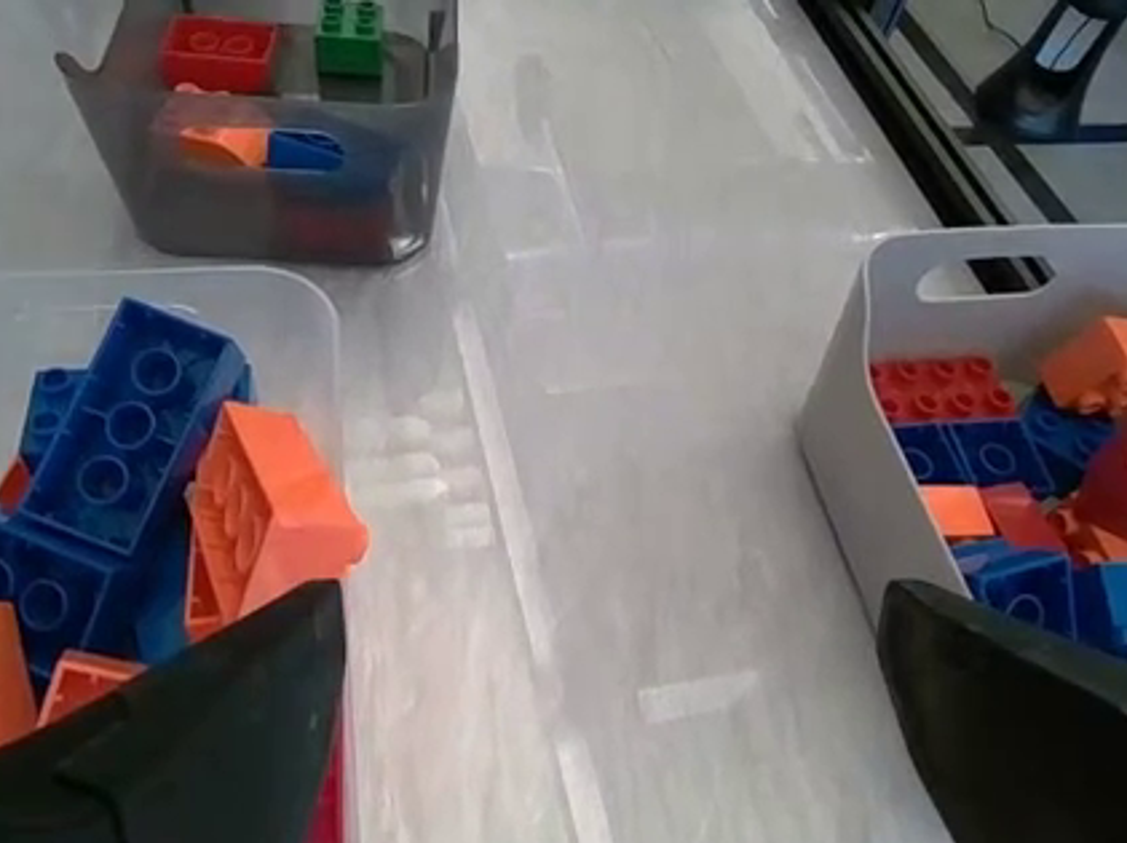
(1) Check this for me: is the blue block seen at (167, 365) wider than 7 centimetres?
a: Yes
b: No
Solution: b
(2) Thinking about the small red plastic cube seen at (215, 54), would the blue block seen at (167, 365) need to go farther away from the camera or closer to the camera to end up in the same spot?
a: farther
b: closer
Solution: a
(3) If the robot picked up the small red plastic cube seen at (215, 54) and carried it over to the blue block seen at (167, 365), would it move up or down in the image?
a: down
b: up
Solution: a
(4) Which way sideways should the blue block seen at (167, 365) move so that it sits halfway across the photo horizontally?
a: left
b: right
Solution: b
